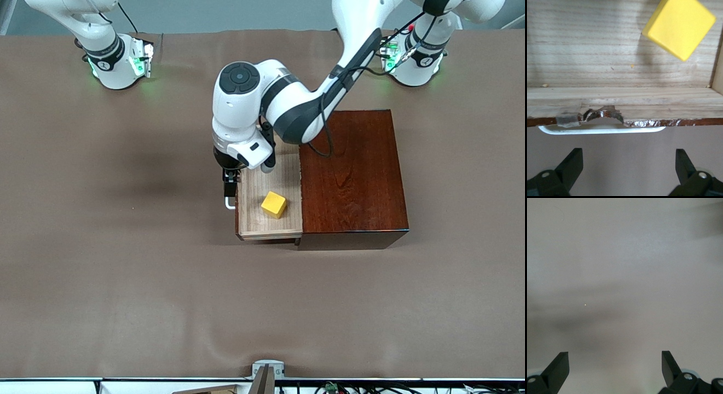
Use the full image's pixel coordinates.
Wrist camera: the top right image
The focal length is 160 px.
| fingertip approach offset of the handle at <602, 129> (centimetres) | 4.9 |
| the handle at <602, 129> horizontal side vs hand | left |
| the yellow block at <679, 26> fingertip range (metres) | 0.141 |
